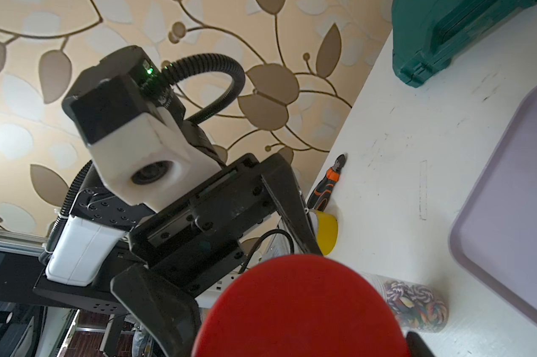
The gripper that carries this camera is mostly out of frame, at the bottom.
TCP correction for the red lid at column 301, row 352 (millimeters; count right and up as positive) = +2, +9
